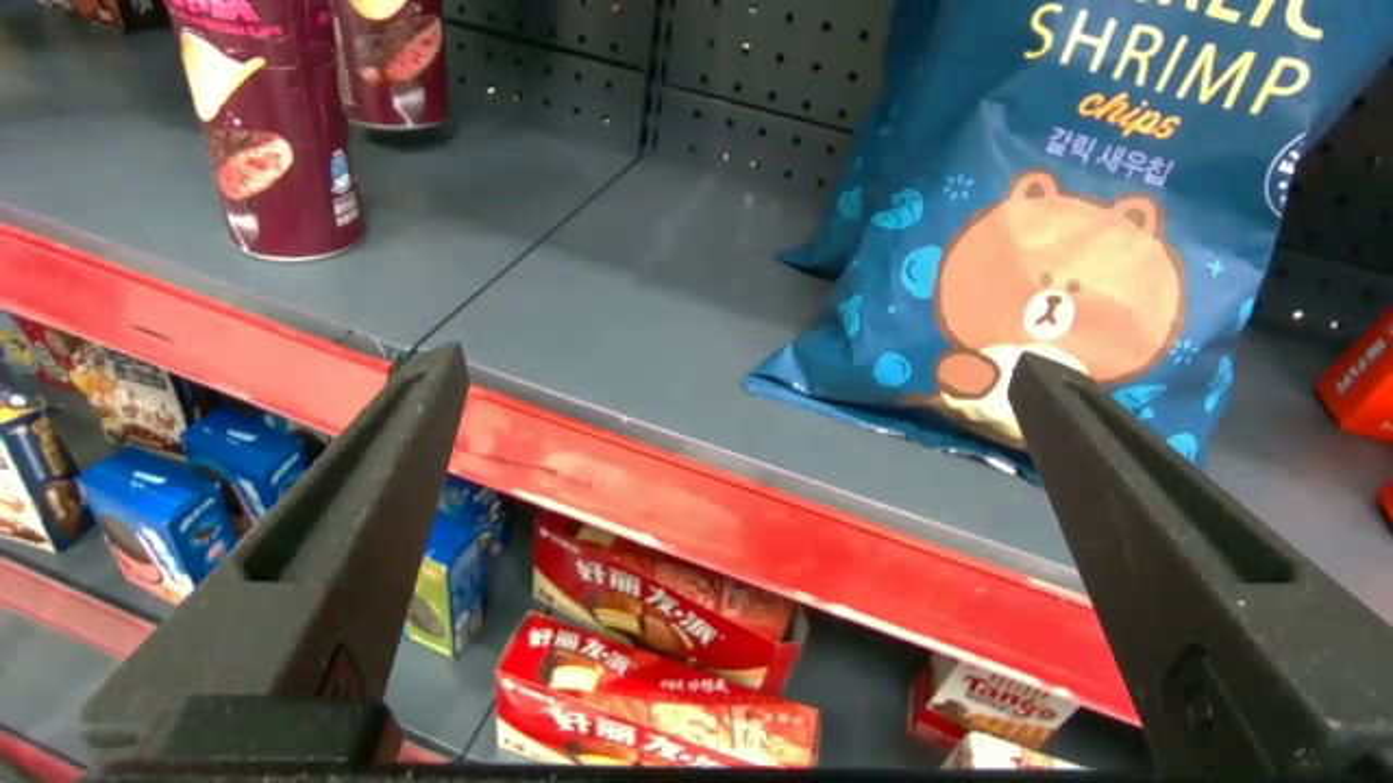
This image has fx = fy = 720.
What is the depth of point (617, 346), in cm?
33.6
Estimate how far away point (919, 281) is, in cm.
27.8
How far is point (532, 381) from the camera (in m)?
0.308
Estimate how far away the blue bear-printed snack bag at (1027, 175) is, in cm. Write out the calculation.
Physical size ≈ 14.8 cm
Edges: (899, 116), (1258, 284)
Apparent size = √((1258 − 899)² + (284 − 116)²) = 396 px
Depth = focal length × physical size ÷ apparent size = 720 × 14.8 ÷ 396 = 26.9 cm
